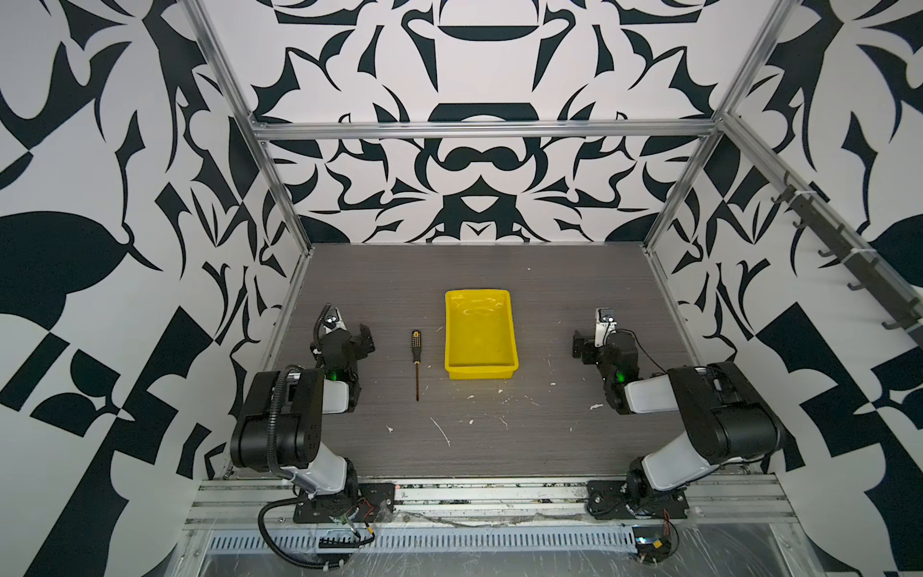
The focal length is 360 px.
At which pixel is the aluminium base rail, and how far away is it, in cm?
(504, 495), 76.5 cm
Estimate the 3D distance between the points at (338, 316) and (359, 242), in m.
0.492
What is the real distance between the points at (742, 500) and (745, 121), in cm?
86.1
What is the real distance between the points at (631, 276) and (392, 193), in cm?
80.9
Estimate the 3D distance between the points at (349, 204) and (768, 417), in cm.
110.3
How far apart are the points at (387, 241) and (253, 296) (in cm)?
44.9
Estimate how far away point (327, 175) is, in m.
1.073
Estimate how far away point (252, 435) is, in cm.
45.5
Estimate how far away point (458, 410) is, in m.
0.884
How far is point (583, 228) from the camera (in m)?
1.240
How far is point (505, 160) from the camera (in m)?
1.041
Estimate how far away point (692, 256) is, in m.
1.067
